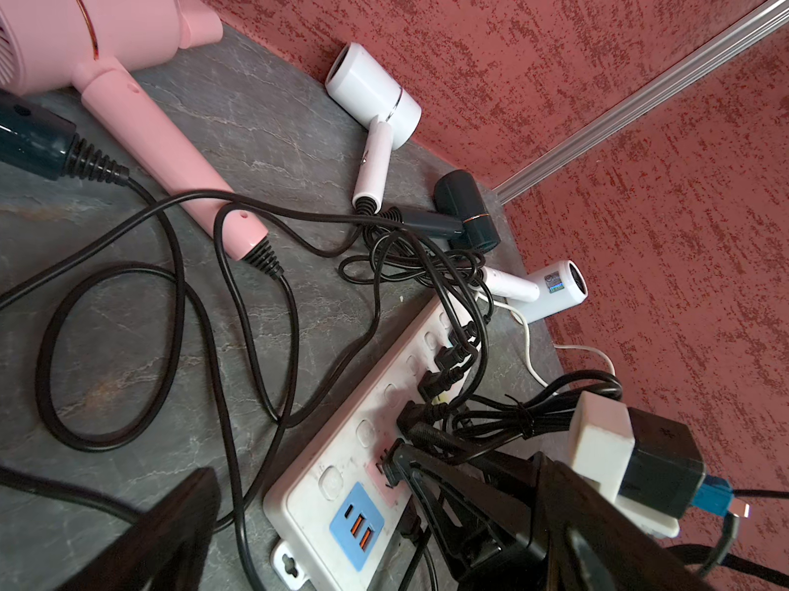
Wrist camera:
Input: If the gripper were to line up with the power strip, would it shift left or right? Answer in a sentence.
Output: Relative to the gripper, the power strip is on the left.
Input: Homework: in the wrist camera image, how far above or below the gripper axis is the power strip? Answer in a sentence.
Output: To line the gripper up with the power strip in its own frame, it must move 113 mm down.
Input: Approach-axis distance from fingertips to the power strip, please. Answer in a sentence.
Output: The forward offset of the power strip from the gripper's fingertips along the gripper's axis is 65 mm.
